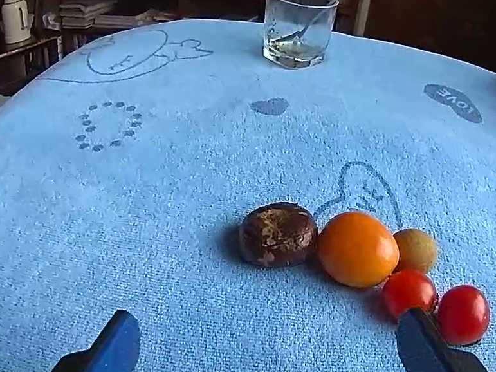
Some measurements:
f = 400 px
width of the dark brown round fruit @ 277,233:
0.039 m.
